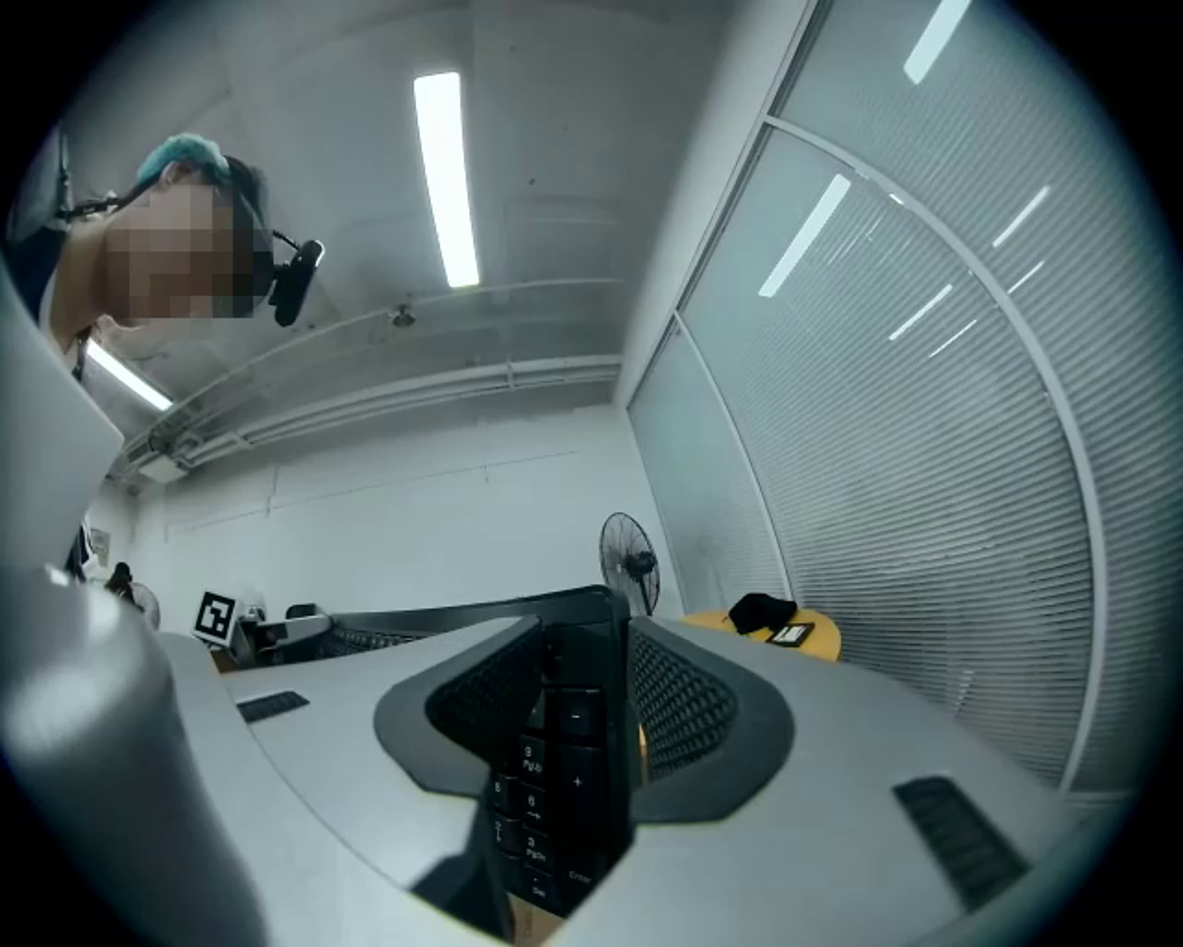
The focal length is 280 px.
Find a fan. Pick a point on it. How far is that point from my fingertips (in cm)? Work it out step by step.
Where the fingertips would meet: pixel (575, 611), depth ~ 10.7 cm
Fan: pixel (625, 550), depth ~ 188.7 cm
Ahead = object depth - fingertip depth = 188.7 - 10.7 = 178.0 cm
Right of the fingertips ~ 23.4 cm
Down from the fingertips ~ 43.5 cm
Total distance = sqrt(ahead**2 + right**2 + down**2) = sqrt(178.0**2 + 23.4**2 + 43.5**2) = 184.7 cm
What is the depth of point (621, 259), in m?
1.819
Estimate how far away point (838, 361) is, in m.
0.687
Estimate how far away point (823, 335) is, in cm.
70.8
